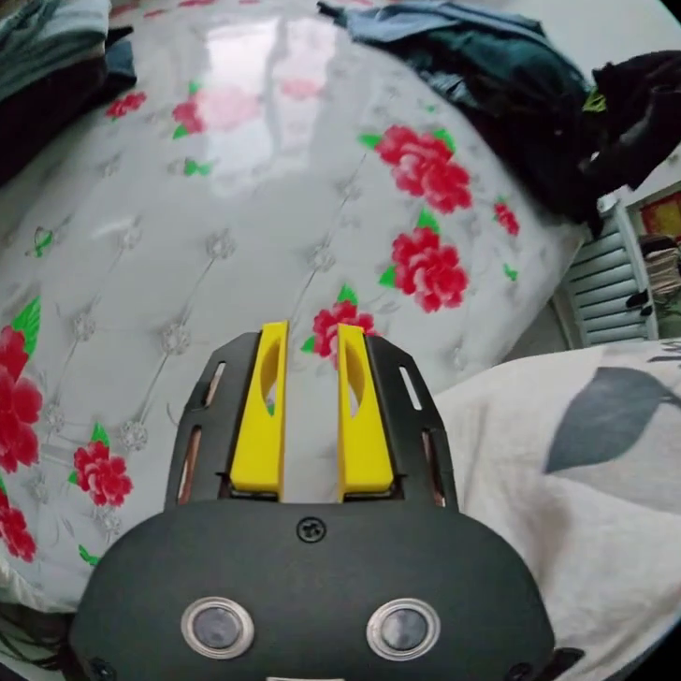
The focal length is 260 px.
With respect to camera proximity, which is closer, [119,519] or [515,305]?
[119,519]

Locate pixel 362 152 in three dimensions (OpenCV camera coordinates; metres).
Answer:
(0.043, -0.315, 0.374)

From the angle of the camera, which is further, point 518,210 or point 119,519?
point 518,210

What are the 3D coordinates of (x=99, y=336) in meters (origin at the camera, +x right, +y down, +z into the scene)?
(-0.289, -0.001, 0.233)

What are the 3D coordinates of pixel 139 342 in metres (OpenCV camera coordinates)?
(-0.233, 0.005, 0.251)

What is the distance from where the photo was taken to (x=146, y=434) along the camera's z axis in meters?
0.242

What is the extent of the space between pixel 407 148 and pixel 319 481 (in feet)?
1.848

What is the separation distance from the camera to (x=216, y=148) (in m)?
0.301

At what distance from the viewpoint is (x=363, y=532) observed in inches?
1.90

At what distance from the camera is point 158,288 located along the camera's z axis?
10.38 inches

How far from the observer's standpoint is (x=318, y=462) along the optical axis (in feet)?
0.991

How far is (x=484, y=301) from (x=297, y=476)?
1.281 feet

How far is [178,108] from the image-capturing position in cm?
28.5

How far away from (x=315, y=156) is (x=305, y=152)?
0.018 m

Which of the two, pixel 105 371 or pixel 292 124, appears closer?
pixel 105 371

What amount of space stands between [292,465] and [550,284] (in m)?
0.659

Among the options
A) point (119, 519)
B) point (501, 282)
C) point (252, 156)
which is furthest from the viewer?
point (501, 282)

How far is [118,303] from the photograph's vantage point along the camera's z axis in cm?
24.5

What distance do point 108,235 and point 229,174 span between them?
7.50 inches

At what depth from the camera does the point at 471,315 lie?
1.302ft

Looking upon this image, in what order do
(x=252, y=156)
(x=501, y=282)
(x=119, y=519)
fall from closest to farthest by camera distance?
(x=119, y=519) → (x=252, y=156) → (x=501, y=282)

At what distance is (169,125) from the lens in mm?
279

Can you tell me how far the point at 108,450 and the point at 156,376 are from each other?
0.386ft
